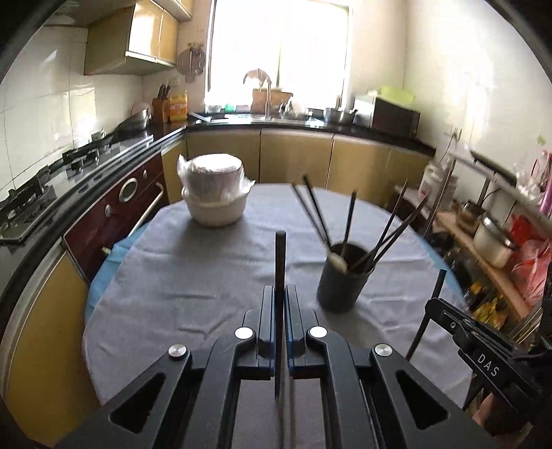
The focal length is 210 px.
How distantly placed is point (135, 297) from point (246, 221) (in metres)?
0.333

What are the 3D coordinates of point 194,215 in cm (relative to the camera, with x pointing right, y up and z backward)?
(-20.5, 5.5, -50.6)

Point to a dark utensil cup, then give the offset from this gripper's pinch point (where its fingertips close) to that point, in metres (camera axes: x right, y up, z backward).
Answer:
(341, 278), offset (0.097, -0.026, -0.167)

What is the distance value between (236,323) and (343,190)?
120.5 cm

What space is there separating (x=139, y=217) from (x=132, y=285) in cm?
33.3

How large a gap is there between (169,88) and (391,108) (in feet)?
5.322

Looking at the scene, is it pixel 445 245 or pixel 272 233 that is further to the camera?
pixel 445 245

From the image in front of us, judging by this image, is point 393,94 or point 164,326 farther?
point 393,94

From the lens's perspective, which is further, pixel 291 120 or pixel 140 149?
pixel 291 120

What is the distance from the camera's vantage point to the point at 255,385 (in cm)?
23.9

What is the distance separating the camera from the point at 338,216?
61.0cm

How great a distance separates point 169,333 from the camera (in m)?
0.287

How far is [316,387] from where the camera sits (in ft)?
0.784

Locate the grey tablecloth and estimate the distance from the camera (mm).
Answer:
(207, 283), 381 mm

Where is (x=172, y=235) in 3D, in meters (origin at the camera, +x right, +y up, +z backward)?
(-0.258, 0.004, -0.486)

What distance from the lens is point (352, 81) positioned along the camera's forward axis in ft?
4.388

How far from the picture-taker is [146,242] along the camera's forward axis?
453 millimetres

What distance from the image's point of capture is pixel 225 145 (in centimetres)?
109.0

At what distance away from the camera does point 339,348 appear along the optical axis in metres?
0.070
